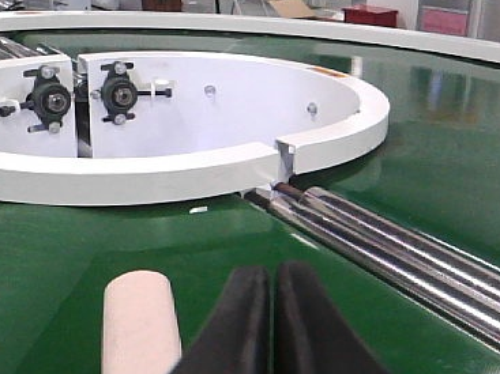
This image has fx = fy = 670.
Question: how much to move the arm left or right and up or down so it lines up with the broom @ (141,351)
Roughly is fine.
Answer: 6 centimeters left, then 14 centimeters down

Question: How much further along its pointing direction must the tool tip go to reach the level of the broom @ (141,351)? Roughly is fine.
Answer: 17 centimeters

